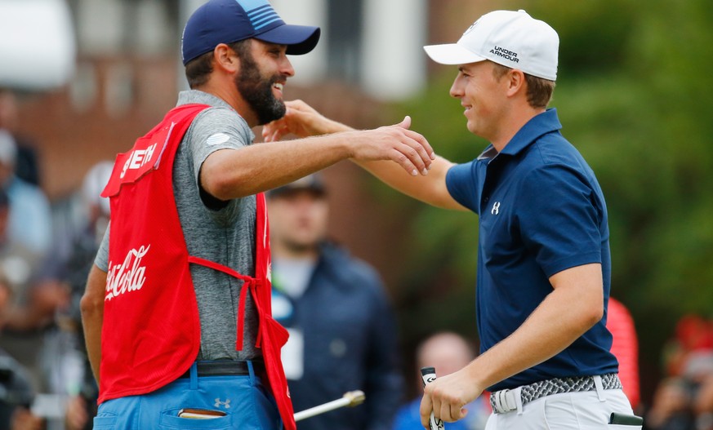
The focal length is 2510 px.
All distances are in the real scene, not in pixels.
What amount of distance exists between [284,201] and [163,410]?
696 centimetres

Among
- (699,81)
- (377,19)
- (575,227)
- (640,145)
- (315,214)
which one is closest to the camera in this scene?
(575,227)

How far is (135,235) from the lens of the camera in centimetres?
936

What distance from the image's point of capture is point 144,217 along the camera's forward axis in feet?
30.4

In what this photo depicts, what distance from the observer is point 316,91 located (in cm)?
4512

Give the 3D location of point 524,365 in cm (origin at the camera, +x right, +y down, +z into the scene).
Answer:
(59, 53, 877)

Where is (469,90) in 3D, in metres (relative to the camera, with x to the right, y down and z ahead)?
(0.44, -0.49, 9.87)

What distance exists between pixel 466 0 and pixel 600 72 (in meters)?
4.13

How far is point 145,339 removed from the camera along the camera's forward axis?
9.28 metres

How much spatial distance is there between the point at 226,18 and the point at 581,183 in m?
1.56

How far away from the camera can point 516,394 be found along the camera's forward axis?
9.45 meters

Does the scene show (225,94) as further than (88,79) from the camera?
No

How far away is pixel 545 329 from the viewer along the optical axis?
870 centimetres

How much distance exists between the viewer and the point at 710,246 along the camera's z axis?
30.0 m

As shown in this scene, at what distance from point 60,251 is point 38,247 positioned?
21cm

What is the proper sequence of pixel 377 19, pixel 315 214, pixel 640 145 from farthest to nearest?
pixel 377 19 → pixel 640 145 → pixel 315 214

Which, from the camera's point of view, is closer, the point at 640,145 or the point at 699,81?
the point at 699,81

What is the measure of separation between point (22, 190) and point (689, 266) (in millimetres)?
9119

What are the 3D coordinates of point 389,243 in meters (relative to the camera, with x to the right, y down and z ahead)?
(0.64, 0.56, 49.06)

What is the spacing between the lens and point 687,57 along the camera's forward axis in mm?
28969

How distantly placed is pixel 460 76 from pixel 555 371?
53.4 inches

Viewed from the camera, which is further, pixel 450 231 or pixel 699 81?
pixel 450 231

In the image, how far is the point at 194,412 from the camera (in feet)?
30.1
